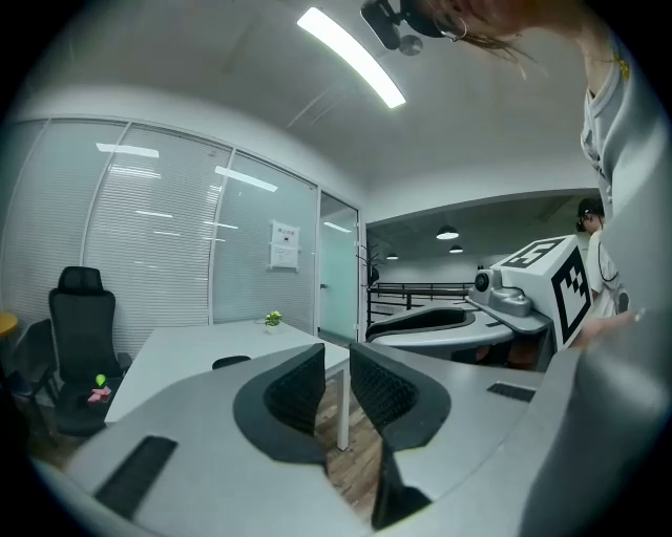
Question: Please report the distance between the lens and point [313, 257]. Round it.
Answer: 1.86 meters or so.

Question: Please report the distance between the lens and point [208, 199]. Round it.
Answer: 1.05 meters or so.

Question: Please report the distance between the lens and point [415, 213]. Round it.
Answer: 2.17 meters or so.

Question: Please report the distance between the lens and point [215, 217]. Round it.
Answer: 1.11 meters or so.

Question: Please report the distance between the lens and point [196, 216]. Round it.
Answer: 0.99 meters or so.

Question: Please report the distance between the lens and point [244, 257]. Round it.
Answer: 1.29 meters or so.

